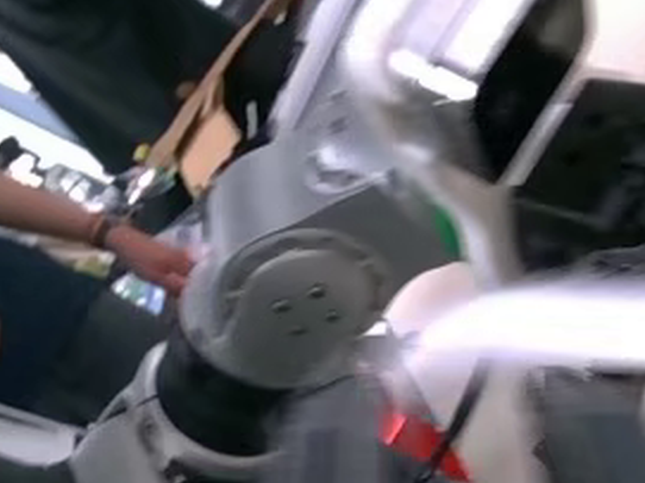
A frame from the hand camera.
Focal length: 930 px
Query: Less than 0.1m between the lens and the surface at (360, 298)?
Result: No.
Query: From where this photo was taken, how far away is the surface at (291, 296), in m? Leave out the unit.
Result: 0.270
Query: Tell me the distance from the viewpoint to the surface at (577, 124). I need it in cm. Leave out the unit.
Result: 19.2
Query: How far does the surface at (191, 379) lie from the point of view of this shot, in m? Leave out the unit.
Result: 0.302
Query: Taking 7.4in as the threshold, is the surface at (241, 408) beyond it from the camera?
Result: Yes.
